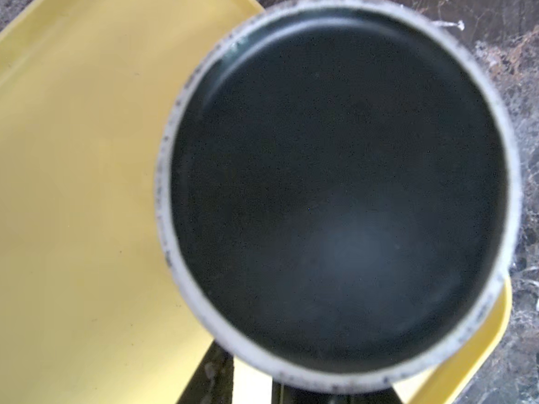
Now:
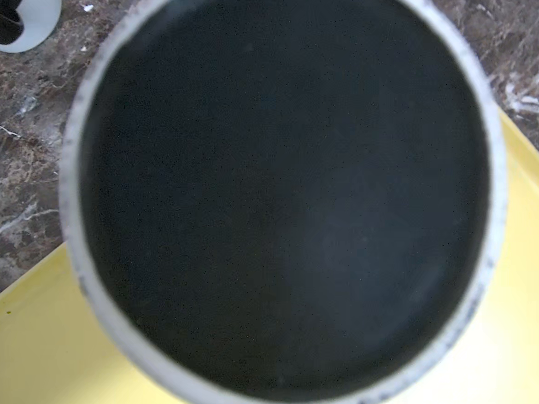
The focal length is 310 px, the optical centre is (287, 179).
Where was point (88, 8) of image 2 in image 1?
out of view
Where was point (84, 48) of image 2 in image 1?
out of view
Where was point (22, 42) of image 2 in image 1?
out of view
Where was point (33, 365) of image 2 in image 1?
out of view
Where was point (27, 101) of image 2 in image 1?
out of view
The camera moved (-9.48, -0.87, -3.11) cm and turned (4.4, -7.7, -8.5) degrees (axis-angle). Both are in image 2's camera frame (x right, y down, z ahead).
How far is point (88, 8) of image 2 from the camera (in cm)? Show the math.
Same point in image 1: out of view, so can't triangulate
Estimated depth ≈ 23.6 cm
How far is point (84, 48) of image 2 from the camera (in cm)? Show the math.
Same point in image 1: out of view, so can't triangulate
Estimated depth ≈ 23.1 cm
